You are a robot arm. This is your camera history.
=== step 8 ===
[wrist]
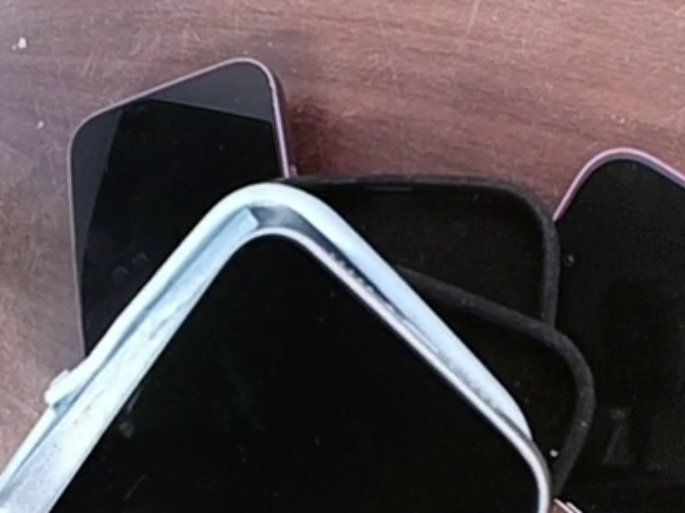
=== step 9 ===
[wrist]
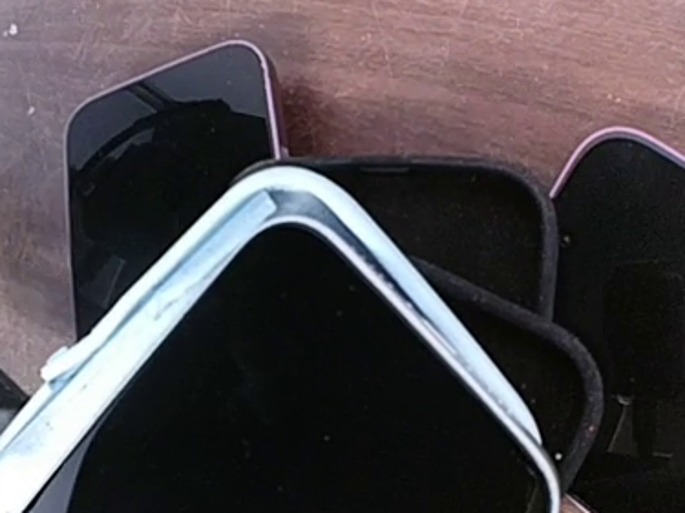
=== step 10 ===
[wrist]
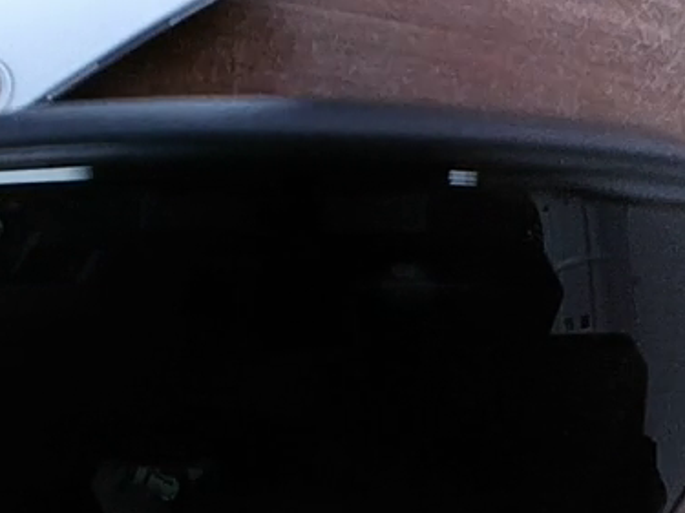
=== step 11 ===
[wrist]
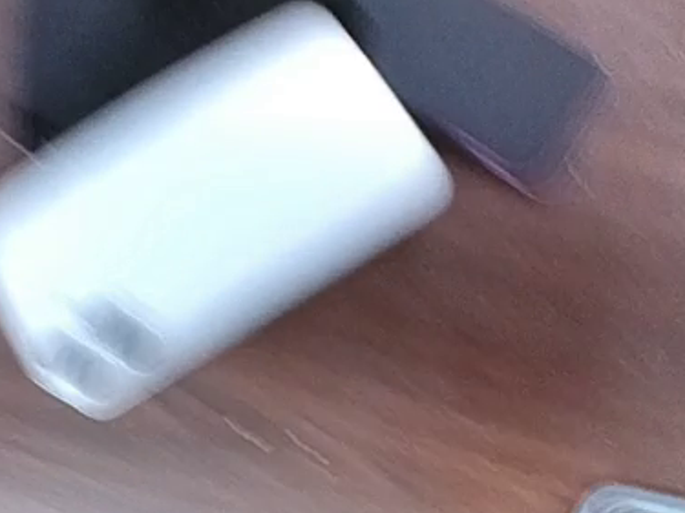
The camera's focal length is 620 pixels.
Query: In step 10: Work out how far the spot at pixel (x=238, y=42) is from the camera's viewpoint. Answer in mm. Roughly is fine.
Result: 205 mm.
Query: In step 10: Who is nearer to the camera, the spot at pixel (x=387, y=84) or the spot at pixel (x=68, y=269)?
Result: The spot at pixel (x=68, y=269) is nearer the lens.
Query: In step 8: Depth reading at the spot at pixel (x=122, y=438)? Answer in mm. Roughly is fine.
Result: I'd say 110 mm.
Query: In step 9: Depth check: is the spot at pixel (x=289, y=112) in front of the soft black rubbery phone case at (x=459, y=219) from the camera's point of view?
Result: nope
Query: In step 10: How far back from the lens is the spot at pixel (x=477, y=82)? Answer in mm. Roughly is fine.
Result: Around 213 mm.
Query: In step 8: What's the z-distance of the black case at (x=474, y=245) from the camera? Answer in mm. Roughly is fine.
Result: Depth: 137 mm.
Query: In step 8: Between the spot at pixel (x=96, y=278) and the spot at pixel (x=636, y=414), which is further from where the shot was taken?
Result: Probably the spot at pixel (x=96, y=278).
